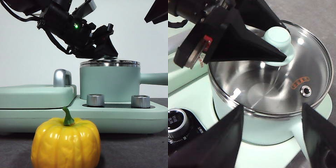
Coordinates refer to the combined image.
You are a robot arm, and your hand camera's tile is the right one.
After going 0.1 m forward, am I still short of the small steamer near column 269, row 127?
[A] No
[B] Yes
[A]

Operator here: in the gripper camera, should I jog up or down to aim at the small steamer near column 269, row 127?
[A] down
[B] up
[A]

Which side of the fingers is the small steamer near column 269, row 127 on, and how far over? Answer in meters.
0.005 m left

